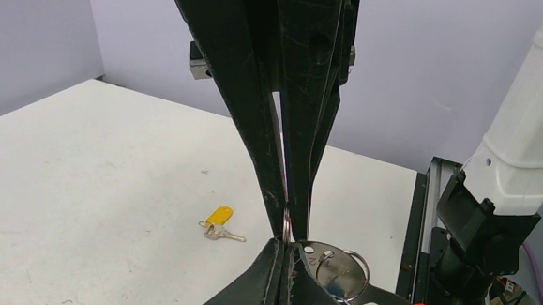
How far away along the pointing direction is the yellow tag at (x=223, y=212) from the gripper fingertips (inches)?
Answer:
Around 9 in
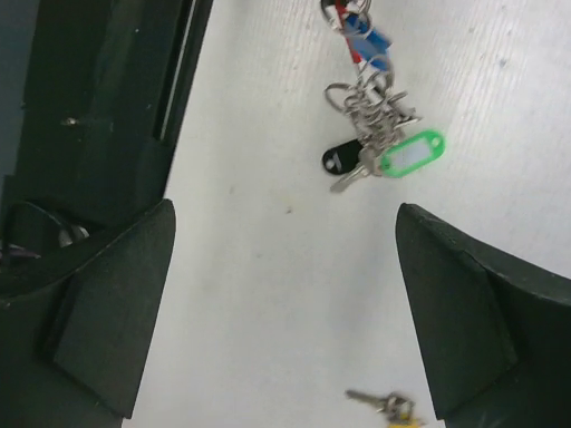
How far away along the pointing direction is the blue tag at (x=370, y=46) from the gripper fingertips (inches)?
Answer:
Around 3 in
